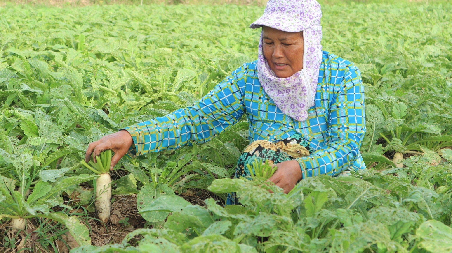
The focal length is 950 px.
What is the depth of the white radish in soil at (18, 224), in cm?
310.3
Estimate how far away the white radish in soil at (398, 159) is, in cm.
370.8
